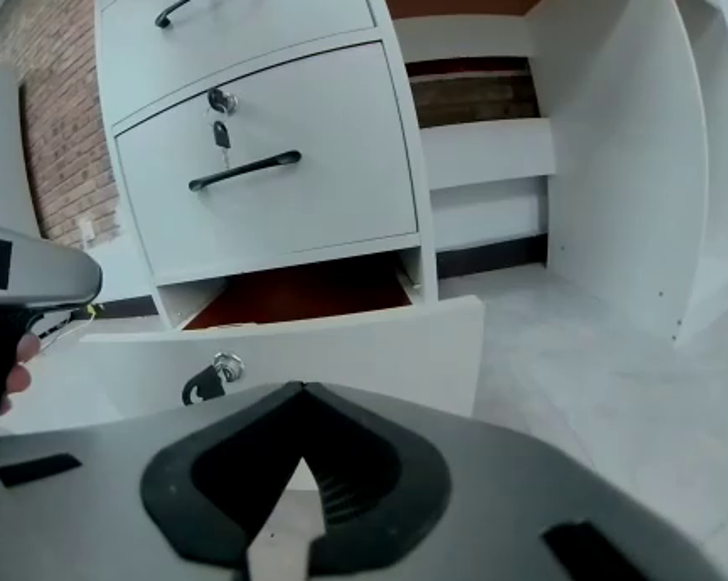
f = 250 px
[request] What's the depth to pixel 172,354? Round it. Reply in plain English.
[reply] From where the picture was taken, pixel 172,354 is about 0.14 meters away.
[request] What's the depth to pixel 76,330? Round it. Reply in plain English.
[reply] From where the picture was taken, pixel 76,330 is about 0.73 meters away.
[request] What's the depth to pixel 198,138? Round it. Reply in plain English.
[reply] From where the picture was taken, pixel 198,138 is about 0.18 meters away.
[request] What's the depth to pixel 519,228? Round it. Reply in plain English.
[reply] From where the picture was taken, pixel 519,228 is about 0.76 meters away.
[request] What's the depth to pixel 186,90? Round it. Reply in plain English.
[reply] From where the picture was taken, pixel 186,90 is about 0.16 meters away.
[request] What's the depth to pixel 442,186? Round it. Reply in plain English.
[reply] From where the picture was taken, pixel 442,186 is about 0.60 meters away.
